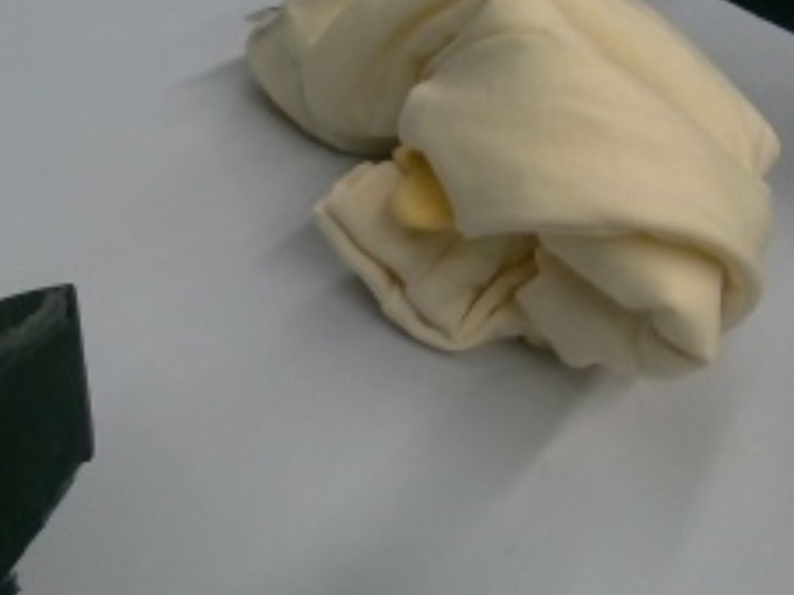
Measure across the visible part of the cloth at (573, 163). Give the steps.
Real size ~ 17.0 cm
Endpoints: (303, 127), (768, 189)
Apparent size = sqrt((768 - 303)**2 + (189 - 127)**2) = 469 px
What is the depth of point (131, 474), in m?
0.192
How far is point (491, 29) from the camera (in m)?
0.211
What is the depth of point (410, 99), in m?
0.217
